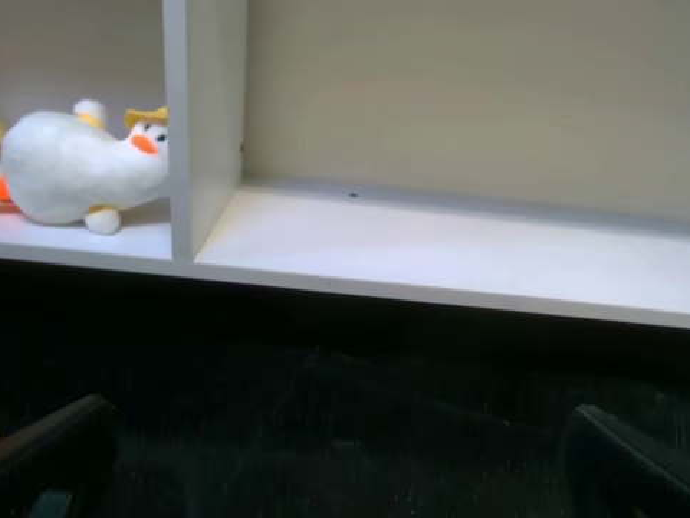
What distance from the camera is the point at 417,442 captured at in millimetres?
300

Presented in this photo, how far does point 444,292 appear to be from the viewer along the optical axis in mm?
318

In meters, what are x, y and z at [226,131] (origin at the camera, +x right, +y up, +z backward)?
(-0.091, 0.098, -0.362)

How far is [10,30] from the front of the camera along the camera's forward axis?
1.296 ft

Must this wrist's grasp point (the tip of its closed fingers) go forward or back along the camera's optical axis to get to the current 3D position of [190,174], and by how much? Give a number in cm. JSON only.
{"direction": "forward", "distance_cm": 17.8}

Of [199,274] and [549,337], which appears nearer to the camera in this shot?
[199,274]

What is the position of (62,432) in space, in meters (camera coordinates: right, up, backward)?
(-0.048, -0.029, -0.078)

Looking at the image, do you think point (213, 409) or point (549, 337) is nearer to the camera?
point (213, 409)

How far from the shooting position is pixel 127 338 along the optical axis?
35.9cm

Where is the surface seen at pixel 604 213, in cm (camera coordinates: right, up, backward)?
(27.8, 4.8, -50.5)

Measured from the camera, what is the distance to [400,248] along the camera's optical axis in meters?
0.368

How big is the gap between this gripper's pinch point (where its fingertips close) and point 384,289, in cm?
22.0

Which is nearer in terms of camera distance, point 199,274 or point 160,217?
point 199,274

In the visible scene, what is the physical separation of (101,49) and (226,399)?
12.57 inches

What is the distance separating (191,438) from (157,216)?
0.543ft

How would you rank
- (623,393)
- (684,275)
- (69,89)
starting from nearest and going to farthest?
(623,393) < (684,275) < (69,89)

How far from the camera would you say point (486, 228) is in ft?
1.403

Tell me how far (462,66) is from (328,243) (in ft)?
0.718

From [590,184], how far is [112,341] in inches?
18.77

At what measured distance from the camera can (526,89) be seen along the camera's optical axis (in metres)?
0.446

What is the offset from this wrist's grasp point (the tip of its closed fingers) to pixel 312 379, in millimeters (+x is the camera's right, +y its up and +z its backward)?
(-23, -56, -243)

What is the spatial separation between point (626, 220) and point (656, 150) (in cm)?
7.5

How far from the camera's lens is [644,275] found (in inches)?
14.96

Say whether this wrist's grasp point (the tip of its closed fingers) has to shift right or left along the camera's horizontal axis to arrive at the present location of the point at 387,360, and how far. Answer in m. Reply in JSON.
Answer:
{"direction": "right", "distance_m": 0.034}

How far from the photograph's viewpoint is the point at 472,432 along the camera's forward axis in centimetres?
31.2

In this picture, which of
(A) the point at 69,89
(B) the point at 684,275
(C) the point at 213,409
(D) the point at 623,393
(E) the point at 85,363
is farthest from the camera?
(A) the point at 69,89

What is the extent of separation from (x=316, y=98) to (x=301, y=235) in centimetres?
15.5
